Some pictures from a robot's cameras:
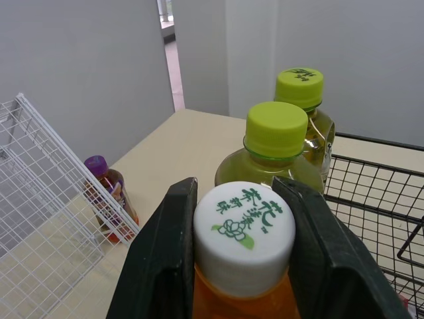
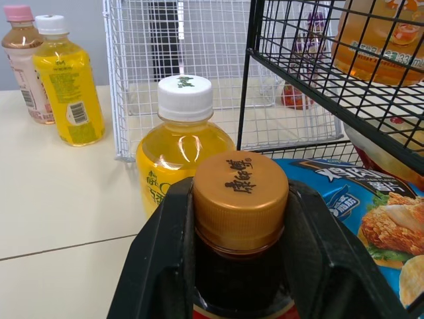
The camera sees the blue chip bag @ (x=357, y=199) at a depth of 16.2 centimetres.
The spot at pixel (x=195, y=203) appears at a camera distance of 7.8 centimetres.
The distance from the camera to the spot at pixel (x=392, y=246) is 13.5 centimetres.
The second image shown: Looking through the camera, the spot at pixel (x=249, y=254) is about 7.6 centimetres away.
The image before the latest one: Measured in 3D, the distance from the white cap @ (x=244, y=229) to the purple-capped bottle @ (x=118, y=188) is 34.3 centimetres.
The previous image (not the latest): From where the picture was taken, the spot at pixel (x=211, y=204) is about 8.0 centimetres away.
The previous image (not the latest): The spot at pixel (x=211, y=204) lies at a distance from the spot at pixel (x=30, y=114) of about 25.7 centimetres.
